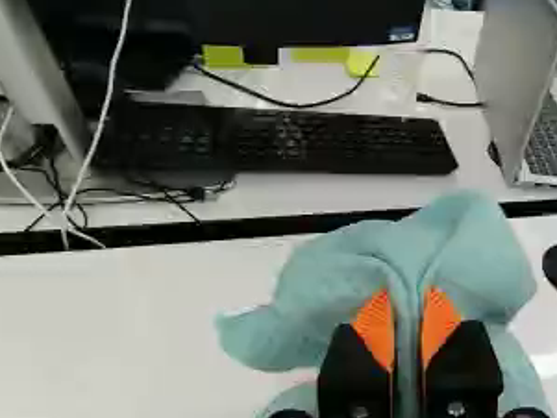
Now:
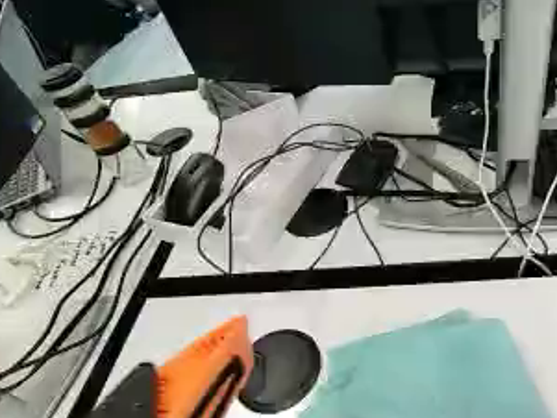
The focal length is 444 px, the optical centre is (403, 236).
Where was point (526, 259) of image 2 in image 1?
[66, 232]
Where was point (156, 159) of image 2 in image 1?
out of view
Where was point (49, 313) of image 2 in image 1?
out of view
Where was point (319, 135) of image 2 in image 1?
out of view
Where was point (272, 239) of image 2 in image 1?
out of view
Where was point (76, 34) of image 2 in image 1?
out of view
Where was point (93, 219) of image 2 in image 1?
out of view
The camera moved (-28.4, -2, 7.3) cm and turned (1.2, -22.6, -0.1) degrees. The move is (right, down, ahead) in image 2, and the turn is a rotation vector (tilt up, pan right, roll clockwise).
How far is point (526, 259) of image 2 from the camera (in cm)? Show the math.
Same point in image 1: (66, 232)
Lens distortion: small
With the camera's turn undone = (66, 232) rotated by (-1.2, 22.6, 0.1) degrees = (287, 241)
Shift in x = 287 - 526 = -239 px
Pixels from centre = 287 - 403 = -116 px
Depth = (focal length * move right - pixels from centre * move ahead) / shift = (444 * (-28.4) - (-116) * 7.3) / (-239) = (-12609.6 - (-846.8)) / (-239) = -11762.8 / (-239) = 49.2 cm
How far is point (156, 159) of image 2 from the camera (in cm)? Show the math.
Same point in image 1: out of view, so can't triangulate
Depth by eye: about 78.1 cm
